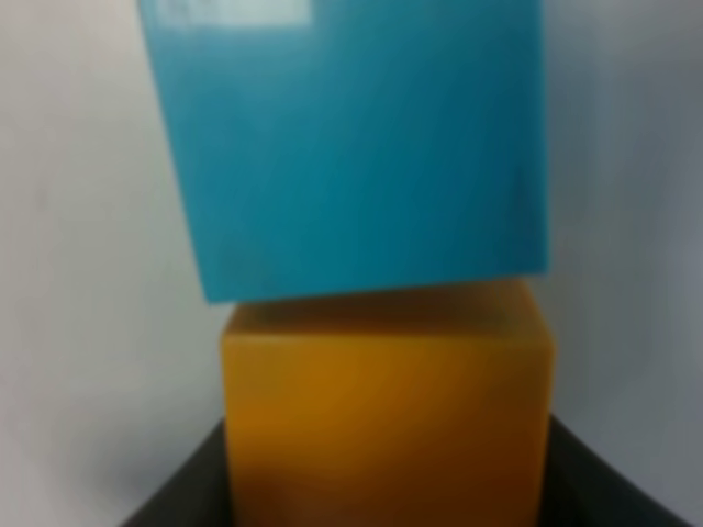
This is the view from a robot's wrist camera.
Q1. distance camera the blue cube at 352,144
A1. 7.2cm

Q2. Work out which of the surface at 677,422 and the surface at 263,136 is closer to the camera.
A2. The surface at 263,136

Q3. For this photo, is the surface at 155,228 or the orange cube at 385,406 closer to the camera?
A3. The orange cube at 385,406

